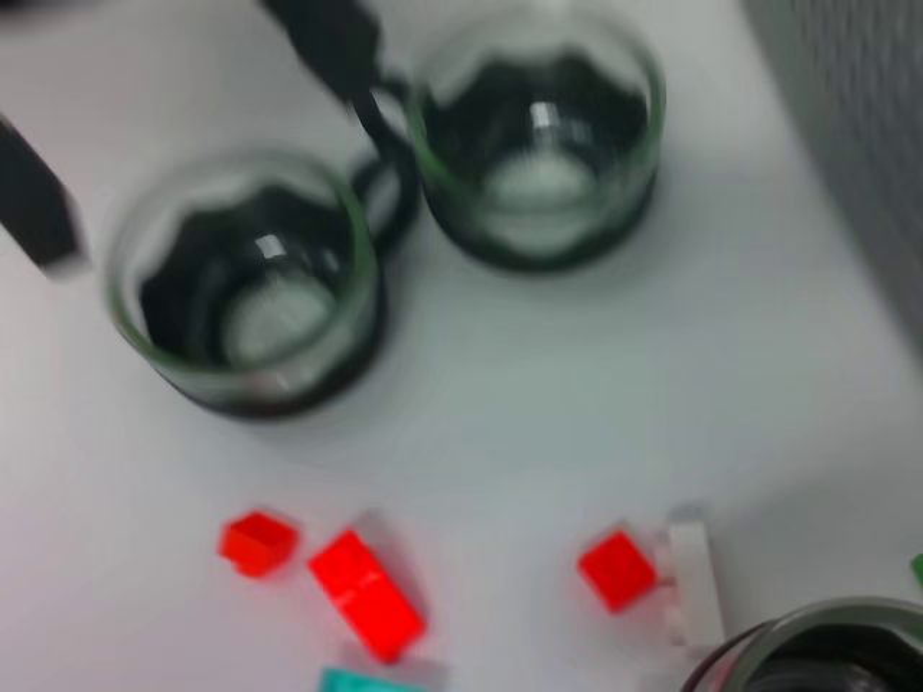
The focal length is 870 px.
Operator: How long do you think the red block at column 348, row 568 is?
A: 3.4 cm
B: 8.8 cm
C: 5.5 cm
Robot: A
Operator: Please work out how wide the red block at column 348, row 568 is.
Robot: 1.7 cm
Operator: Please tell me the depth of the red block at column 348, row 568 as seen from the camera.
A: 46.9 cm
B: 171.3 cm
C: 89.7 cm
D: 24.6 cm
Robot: D
